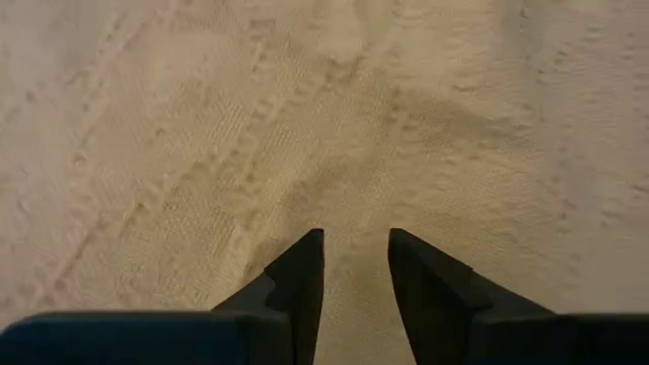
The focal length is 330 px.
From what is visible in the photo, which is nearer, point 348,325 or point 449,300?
point 449,300

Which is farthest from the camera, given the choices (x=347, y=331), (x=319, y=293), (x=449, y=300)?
(x=347, y=331)

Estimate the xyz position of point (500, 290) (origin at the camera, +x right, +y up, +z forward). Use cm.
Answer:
(3.5, -2.1, 6.6)

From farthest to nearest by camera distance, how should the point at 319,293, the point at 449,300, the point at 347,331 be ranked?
the point at 347,331 > the point at 319,293 > the point at 449,300

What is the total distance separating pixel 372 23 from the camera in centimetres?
14.9

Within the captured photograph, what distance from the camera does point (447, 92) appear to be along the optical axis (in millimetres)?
146

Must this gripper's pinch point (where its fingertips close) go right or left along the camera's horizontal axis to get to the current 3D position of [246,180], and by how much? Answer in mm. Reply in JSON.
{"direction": "left", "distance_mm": 42}

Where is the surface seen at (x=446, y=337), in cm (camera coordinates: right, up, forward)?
(2.4, -3.1, 6.6)

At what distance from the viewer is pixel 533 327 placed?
0.04 m

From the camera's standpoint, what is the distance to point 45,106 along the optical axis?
5.01 inches

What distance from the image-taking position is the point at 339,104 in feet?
0.46

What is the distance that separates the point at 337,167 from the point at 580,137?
11.4 cm

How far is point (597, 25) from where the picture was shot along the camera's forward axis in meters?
0.16

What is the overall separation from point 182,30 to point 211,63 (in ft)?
0.06

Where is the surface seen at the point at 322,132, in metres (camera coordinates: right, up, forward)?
(-0.002, 0.022, 0.137)

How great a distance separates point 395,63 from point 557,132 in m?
0.08

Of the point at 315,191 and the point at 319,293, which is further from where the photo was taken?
the point at 315,191

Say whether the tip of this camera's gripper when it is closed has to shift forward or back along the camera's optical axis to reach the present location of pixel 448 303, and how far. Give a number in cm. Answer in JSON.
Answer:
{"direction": "back", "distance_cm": 4.4}

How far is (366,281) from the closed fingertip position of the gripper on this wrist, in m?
0.03

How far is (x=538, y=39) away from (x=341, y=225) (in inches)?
5.21

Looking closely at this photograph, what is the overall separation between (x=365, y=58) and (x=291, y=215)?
0.251ft

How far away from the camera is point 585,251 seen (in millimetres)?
140

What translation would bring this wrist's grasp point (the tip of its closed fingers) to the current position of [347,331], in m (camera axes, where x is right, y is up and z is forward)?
(-0.003, -0.036, 0.014)

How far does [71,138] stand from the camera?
126 millimetres

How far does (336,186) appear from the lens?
0.437 feet

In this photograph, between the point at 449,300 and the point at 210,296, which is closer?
the point at 449,300

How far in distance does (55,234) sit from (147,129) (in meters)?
0.05
